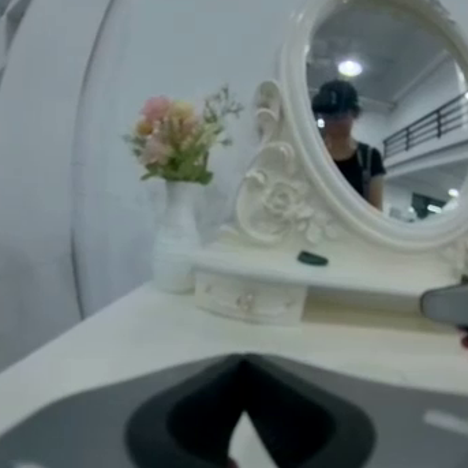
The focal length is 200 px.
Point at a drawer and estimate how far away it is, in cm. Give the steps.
Pixel: (246, 300)
Edges: (195, 290), (304, 309)
Apparent size = √((304 − 195)² + (309 − 290)²) = 111 px
Physical size ≈ 16.9 cm
Depth = focal length × physical size / apparent size = 200 × 16.9 / 111 = 30.5 cm
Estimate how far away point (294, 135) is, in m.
0.329
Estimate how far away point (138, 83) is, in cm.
39.8
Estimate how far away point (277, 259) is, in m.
0.333
